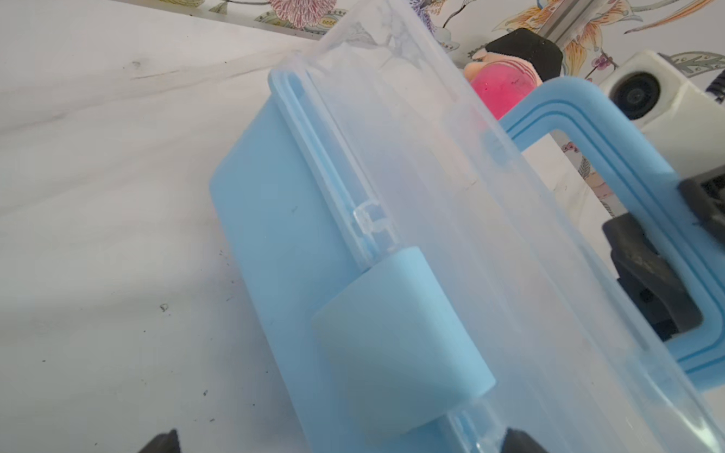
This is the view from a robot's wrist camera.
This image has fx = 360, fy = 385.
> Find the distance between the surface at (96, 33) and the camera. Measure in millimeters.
294 millimeters.
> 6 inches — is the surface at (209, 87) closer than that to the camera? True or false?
False.
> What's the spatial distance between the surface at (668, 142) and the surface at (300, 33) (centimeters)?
40.6 centimeters.
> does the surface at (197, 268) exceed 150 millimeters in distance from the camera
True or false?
True.
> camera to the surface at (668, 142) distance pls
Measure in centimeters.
19.6 centimeters.
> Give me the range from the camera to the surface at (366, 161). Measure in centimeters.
14.2 centimeters.
